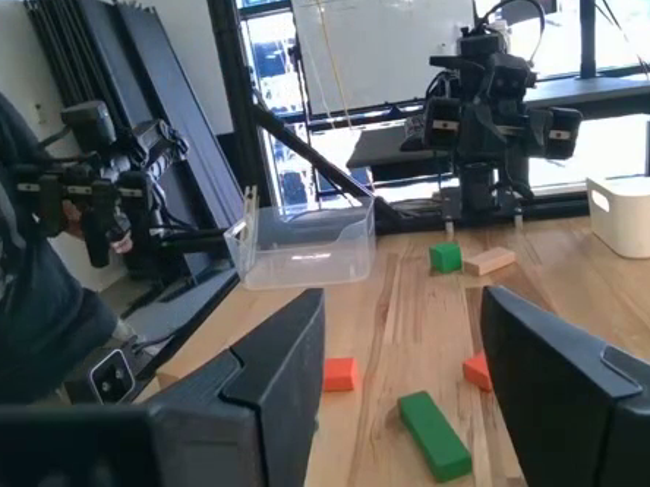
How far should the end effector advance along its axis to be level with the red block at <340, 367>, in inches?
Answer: The red block at <340, 367> is 10 inches ahead.
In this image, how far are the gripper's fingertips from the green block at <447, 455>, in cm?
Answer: The gap is 25 centimeters.
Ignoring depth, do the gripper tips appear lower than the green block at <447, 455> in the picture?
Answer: No.
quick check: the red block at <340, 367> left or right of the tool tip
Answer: I'd say left.
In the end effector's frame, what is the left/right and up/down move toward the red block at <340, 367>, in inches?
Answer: Shift 1 inch to the left and 8 inches down.
